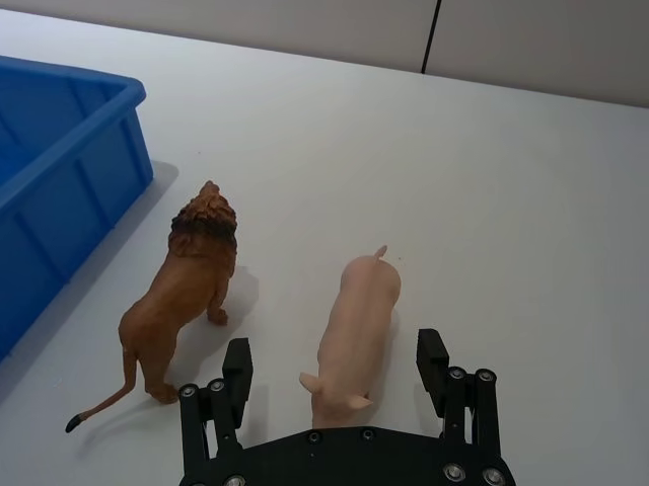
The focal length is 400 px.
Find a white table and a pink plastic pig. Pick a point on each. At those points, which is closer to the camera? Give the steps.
White table: at (506, 203), depth: about 31.7 cm
Pink plastic pig: at (357, 314), depth: about 18.1 cm
Comparison: 18.1 < 31.7
Answer: pink plastic pig
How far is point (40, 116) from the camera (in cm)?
28.3
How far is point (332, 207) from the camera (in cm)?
29.6
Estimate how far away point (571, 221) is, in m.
0.31
